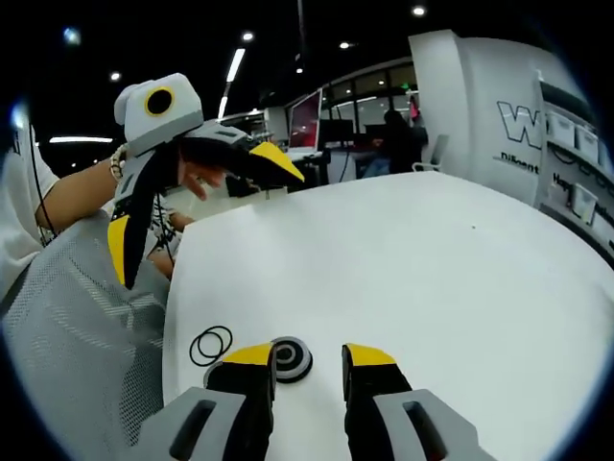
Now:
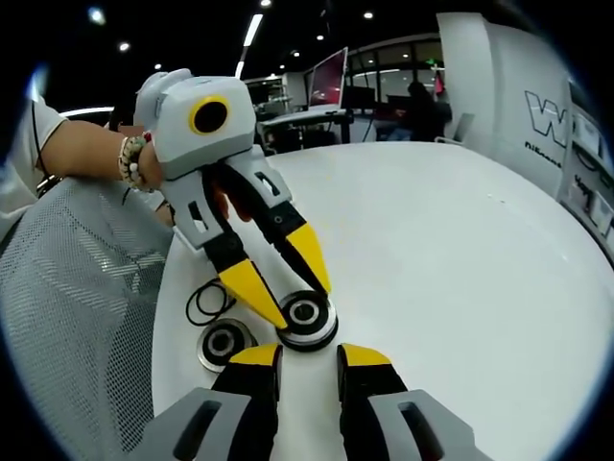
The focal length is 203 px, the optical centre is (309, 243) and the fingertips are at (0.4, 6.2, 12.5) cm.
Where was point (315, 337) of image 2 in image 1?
[295, 371]
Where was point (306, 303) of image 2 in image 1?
[286, 347]
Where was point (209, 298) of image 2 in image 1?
[208, 343]
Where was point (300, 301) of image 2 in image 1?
[281, 345]
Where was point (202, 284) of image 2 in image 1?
[202, 332]
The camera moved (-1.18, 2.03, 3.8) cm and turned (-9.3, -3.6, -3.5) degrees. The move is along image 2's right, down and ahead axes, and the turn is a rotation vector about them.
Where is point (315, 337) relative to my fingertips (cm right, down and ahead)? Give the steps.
In image 1: (295, 371)
Lens distortion: too large to triangulate
Depth by eye: about 11.6 cm
Right of the camera: about 0.4 cm
Down from the camera: about 5.8 cm
From the fingertips = (right, down, depth) - fingertips = (0.4, 5.8, 11.6) - (0.4, 6.2, 12.5) = (0.0, -0.4, -0.9) cm
Would the fingertips close on that exact spot? yes
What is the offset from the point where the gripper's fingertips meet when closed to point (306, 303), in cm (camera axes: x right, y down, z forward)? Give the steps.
In image 1: (286, 347)
Lens distortion: too large to triangulate
Depth by eye: about 13.3 cm
Right of the camera: about -0.2 cm
Down from the camera: about 4.1 cm
From the fingertips = (right, down, depth) - fingertips = (-0.2, 4.1, 13.3) - (0.4, 6.2, 12.5) = (-0.6, -2.1, 0.8) cm
Would the fingertips close on that exact spot? no
